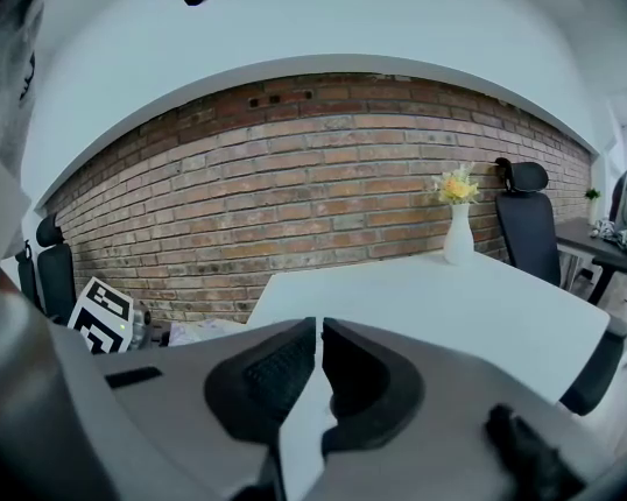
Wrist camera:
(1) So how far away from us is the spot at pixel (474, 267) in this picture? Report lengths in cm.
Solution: 46.0
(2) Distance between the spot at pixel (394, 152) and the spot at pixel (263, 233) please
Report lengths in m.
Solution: 0.558
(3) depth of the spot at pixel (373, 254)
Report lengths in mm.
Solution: 642
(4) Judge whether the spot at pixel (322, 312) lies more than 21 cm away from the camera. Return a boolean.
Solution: True
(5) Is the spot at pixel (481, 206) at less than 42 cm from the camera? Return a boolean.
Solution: False
